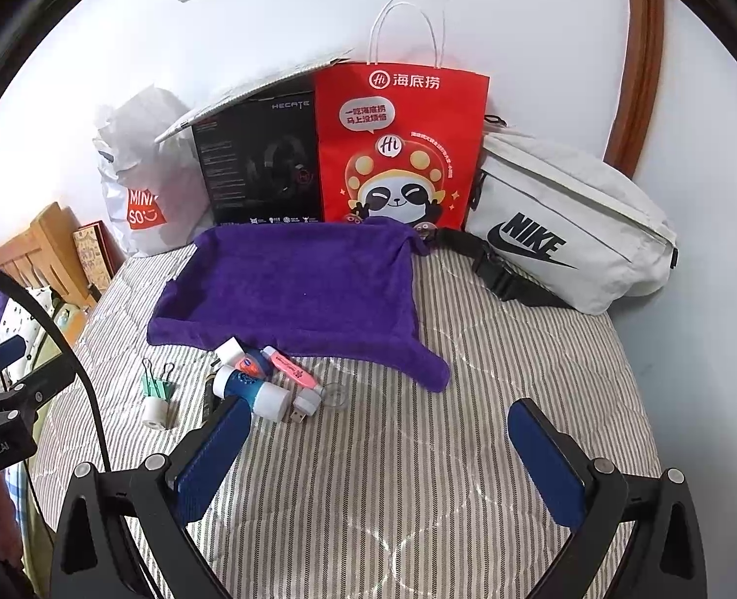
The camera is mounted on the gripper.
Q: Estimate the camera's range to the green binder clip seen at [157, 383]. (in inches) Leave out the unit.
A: 11.4
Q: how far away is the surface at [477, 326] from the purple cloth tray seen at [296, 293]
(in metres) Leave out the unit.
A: 0.242
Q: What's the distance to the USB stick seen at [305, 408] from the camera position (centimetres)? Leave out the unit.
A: 27.6
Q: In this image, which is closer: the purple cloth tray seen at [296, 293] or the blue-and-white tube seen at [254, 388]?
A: blue-and-white tube
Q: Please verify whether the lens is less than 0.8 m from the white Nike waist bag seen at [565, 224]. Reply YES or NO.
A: YES
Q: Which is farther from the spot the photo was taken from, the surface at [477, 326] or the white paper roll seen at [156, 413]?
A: surface at [477, 326]
